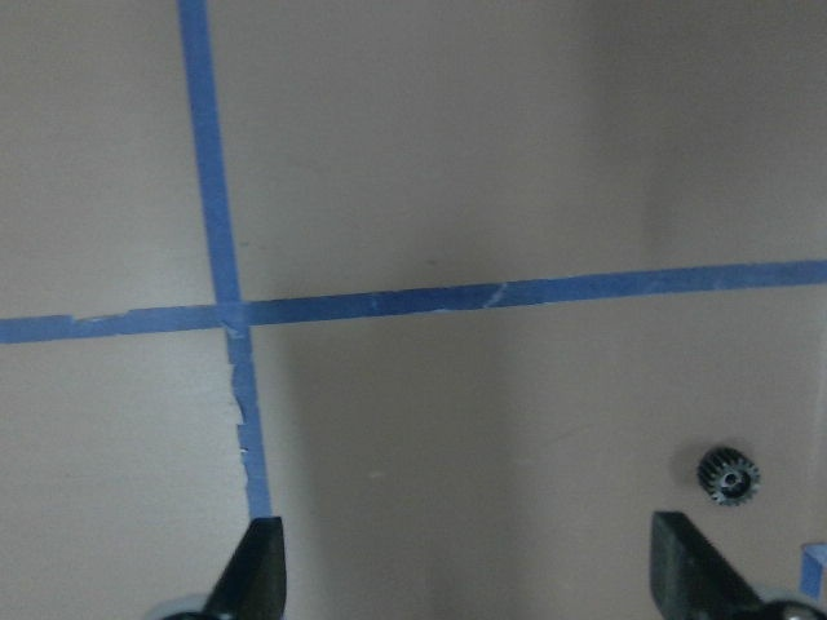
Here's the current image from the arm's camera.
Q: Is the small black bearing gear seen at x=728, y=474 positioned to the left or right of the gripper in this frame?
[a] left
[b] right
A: [b]
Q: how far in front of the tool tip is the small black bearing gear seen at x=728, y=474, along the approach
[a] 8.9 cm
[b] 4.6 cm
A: [a]
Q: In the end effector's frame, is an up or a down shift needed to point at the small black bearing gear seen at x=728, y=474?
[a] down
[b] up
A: [a]
